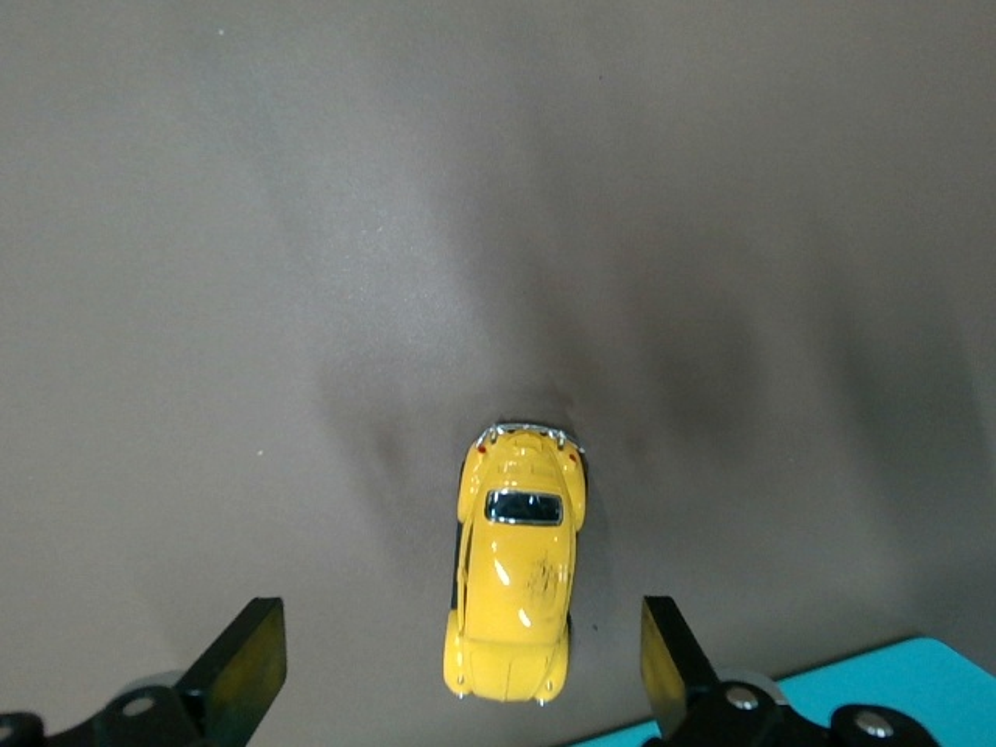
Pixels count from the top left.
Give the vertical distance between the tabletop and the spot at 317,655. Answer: About 0.0 inches
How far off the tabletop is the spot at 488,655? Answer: About 1.4 inches
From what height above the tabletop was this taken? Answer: About 8.7 inches
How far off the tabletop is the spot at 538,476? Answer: About 1.0 inches
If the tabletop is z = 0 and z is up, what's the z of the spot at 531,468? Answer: About 1.0 inches
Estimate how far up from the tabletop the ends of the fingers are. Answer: About 2.7 inches
